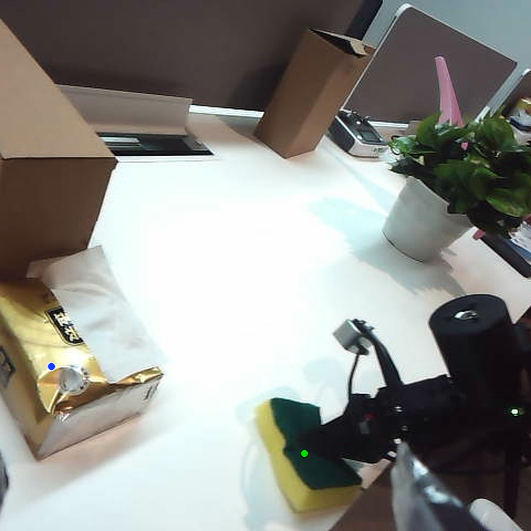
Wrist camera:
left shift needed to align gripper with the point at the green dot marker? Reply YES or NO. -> NO
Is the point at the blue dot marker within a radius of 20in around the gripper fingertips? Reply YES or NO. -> YES
